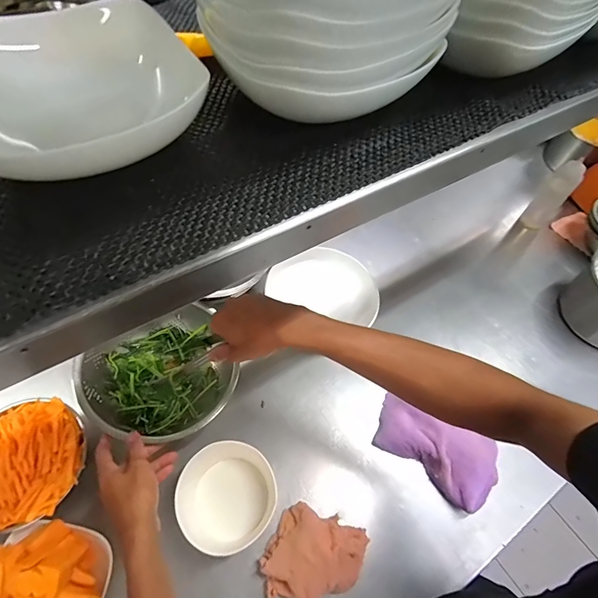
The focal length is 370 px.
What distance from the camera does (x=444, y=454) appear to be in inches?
23.51

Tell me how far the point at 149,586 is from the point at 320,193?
399 millimetres

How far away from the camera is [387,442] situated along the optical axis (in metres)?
0.618

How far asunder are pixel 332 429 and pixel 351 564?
7.39 inches

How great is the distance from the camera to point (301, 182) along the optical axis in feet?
0.807

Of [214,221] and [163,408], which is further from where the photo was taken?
[163,408]

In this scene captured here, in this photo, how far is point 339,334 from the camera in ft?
1.308

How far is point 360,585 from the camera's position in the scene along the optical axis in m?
0.534

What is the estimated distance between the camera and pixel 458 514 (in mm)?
586

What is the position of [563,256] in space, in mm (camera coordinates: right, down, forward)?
(647, -105, 911)

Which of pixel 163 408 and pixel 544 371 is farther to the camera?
pixel 544 371

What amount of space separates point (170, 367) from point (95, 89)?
0.481 meters

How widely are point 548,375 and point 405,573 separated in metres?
0.454

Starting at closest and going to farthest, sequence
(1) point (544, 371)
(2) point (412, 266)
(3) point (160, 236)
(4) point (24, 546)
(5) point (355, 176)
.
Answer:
(3) point (160, 236), (5) point (355, 176), (4) point (24, 546), (1) point (544, 371), (2) point (412, 266)

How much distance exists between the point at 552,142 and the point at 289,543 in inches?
45.27

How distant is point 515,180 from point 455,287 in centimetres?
45.0

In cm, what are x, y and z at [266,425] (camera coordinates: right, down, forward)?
(-5.6, 21.7, 64.1)

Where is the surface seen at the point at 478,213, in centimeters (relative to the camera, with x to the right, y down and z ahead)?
(51.3, -24.4, 106.3)

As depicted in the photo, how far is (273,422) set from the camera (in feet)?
2.100

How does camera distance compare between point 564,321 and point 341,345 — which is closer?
point 341,345

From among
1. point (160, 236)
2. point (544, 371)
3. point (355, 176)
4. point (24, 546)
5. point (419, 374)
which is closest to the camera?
point (160, 236)

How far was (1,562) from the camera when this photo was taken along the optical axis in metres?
0.447

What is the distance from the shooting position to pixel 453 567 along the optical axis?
1.815 feet
